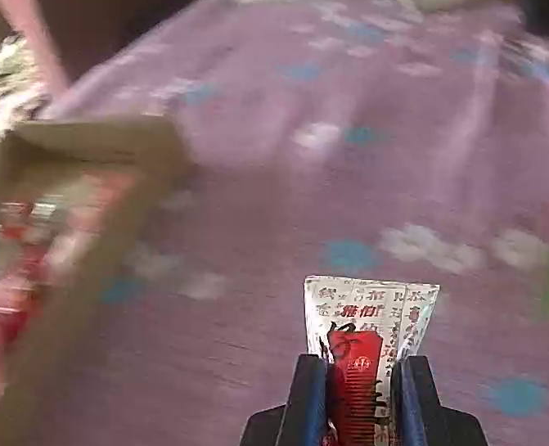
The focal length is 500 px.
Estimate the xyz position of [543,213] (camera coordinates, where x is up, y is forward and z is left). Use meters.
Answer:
(0.005, 0.218, -0.129)

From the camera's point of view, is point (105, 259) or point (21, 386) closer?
point (21, 386)

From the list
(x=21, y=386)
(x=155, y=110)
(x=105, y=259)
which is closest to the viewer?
(x=21, y=386)

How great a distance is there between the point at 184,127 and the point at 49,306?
0.186 m

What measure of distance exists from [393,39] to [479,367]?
29.6 cm

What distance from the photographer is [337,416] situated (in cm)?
11.3

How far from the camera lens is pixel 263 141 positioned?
1.074ft

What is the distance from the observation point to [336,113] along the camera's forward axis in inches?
12.79

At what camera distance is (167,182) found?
0.315m

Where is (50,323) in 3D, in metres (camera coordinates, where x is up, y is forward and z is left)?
(-0.048, 0.232, 0.114)

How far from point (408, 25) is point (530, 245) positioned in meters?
0.267

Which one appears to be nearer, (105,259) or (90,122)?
(105,259)

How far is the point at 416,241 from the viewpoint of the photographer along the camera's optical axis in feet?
0.759

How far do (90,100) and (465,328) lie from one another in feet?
1.344

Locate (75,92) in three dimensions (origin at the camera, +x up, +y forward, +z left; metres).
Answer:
(0.136, 0.490, 0.212)

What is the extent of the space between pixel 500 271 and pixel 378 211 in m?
0.071

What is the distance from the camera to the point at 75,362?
0.794 feet

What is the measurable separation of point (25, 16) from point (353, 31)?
46.71 inches

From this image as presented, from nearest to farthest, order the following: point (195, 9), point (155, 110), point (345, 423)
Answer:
point (345, 423) < point (155, 110) < point (195, 9)

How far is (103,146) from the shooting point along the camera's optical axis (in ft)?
1.163

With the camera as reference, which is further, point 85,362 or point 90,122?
point 90,122

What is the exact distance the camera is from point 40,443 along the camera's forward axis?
0.695 ft

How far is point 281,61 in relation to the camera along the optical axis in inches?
16.02
